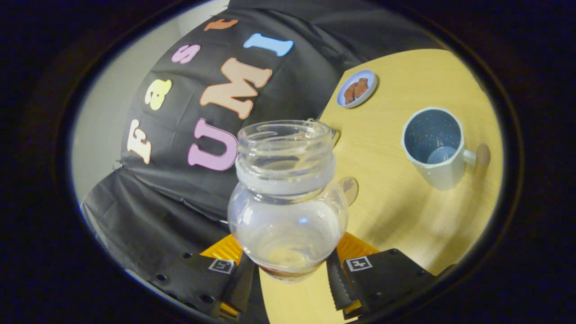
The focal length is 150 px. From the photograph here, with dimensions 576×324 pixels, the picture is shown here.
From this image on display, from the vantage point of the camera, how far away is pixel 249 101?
2.197 ft

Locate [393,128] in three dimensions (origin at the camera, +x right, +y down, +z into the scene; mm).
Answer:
(248, -110, 284)

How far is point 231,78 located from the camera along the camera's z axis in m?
0.591

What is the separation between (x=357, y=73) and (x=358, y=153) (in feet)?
1.443

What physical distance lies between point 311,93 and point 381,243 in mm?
800

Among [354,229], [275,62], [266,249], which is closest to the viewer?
[266,249]

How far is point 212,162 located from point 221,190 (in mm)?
211

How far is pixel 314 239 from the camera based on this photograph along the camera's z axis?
0.071 m

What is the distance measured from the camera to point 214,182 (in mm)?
820

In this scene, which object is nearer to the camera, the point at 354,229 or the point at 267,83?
the point at 354,229

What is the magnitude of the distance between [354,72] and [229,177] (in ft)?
3.228

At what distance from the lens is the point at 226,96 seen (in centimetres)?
63.0

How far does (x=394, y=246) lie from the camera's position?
170 millimetres

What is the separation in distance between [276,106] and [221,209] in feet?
2.687

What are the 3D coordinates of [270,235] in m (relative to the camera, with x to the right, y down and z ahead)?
(-0.011, 0.041, 0.071)

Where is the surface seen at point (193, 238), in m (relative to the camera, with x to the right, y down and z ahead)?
(-0.623, 0.510, 0.672)

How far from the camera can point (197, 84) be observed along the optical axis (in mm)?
556

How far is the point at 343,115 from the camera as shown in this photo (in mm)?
526

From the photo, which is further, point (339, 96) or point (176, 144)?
point (176, 144)

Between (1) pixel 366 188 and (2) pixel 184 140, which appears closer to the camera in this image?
(1) pixel 366 188

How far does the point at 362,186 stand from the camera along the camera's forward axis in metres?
0.314

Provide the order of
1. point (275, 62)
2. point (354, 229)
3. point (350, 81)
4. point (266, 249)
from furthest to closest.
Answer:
point (275, 62)
point (350, 81)
point (354, 229)
point (266, 249)

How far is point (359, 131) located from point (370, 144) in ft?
0.268
